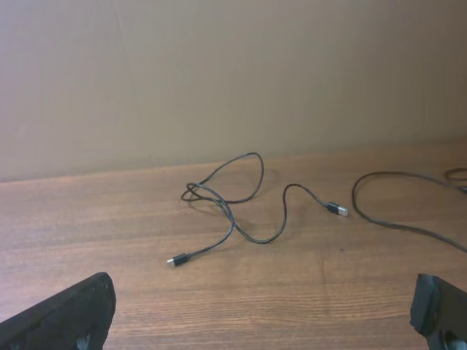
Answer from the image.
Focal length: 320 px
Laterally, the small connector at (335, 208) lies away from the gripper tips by 89 millimetres right.
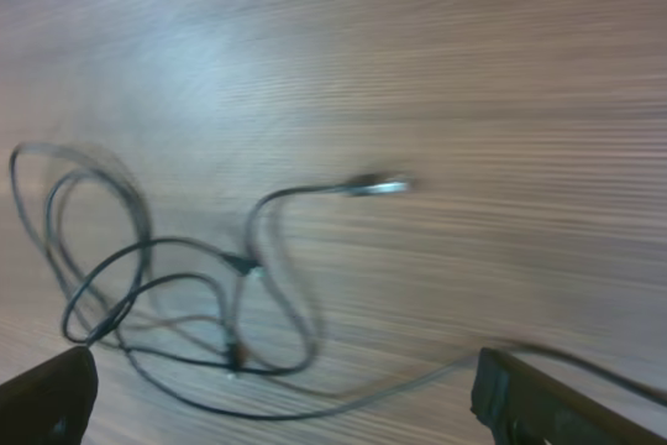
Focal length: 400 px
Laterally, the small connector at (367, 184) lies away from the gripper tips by 40 millimetres right.
